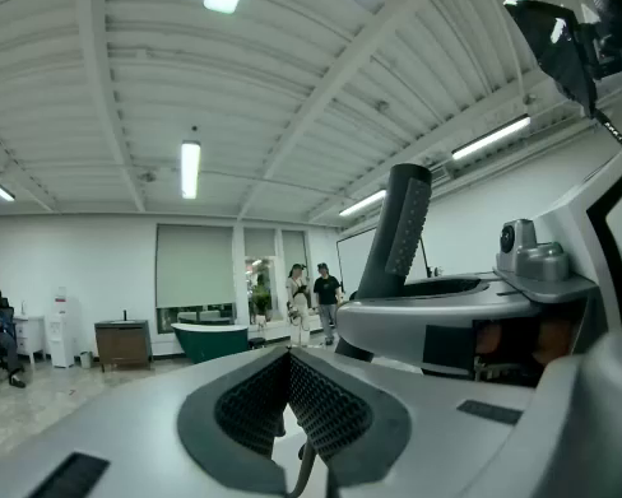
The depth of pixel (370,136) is 229.4 centimeters.
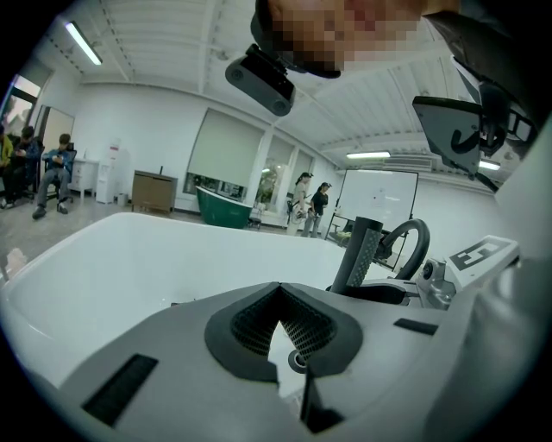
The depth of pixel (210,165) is 268.1 centimeters.
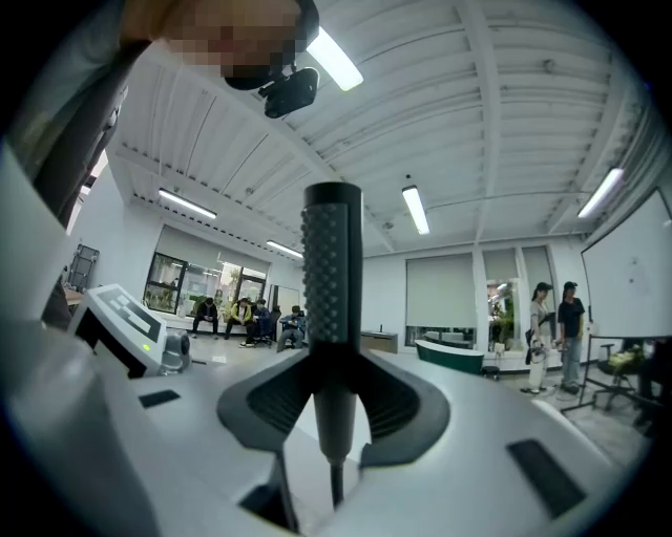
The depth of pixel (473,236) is 262.1 centimeters.
